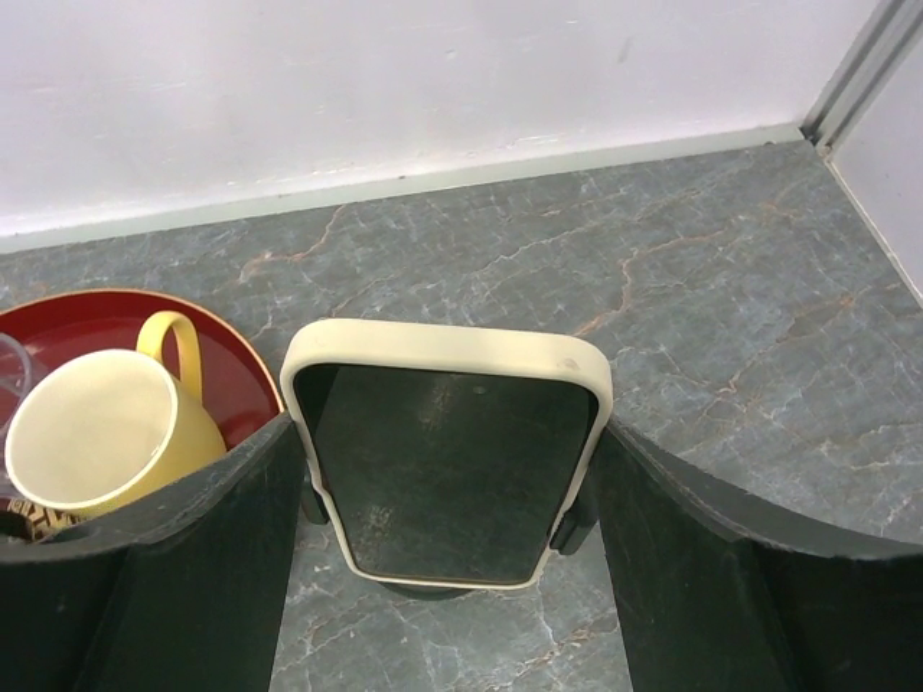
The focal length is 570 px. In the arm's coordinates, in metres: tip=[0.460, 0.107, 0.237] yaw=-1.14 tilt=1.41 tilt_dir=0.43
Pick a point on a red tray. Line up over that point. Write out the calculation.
Red tray: at (62, 327)
Spot straight below the gripper: (451, 426)
Gap right in the picture ≈ -0.294 m
Gap up in the picture ≈ 0.168 m
Picture right, in the arm's axes = (cos(yaw), sin(yaw)) = (cos(-1.14), sin(-1.14)) = (0.418, -0.909)
Picture up, in the arm's axes = (-sin(yaw), cos(yaw)) = (0.909, 0.418)
Move = gap right × picture right + gap up × picture up = -0.294 × (0.418, -0.909) + 0.168 × (0.909, 0.418) = (0.030, 0.337) m
Target = tip + move = (0.460, 0.107) + (0.030, 0.337) = (0.490, 0.444) m
Distance to move = √(0.030² + 0.337²) = 0.338 m
Lined up already (within 0.02 m)? 0.338 ≥ 0.02, so no
